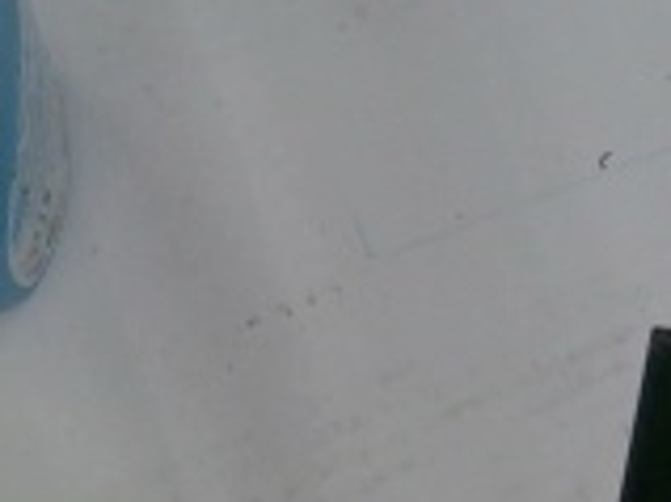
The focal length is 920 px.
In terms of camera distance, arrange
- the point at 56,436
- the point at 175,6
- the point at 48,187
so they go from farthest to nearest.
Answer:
the point at 175,6 → the point at 56,436 → the point at 48,187

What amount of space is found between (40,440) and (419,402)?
0.413 feet

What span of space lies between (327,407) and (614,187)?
0.121 meters

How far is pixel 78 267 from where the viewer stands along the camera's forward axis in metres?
0.296

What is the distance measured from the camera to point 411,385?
0.312m

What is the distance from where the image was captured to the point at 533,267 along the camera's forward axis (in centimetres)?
32.5

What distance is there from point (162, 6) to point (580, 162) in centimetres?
15.0

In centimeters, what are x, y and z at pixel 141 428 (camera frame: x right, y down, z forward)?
(-6.4, 5.8, 29.3)

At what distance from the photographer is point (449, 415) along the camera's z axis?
0.313m

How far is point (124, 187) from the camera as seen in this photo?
11.91 inches

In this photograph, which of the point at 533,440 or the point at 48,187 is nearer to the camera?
the point at 48,187

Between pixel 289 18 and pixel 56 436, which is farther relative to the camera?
pixel 289 18

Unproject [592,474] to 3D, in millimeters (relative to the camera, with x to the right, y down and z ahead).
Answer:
(83, 74, 320)

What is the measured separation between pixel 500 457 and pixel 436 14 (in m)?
0.150

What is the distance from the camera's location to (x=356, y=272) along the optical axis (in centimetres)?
31.4

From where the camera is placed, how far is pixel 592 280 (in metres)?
0.328

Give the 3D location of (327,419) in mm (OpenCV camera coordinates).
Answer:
(-4, 56, 305)

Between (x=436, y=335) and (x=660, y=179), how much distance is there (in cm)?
9.2

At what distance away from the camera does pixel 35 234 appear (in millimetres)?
252

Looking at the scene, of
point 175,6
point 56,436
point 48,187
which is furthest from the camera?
point 175,6

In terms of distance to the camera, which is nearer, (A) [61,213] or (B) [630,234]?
(A) [61,213]

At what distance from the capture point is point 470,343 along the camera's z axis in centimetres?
31.8

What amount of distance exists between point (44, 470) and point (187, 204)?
100mm
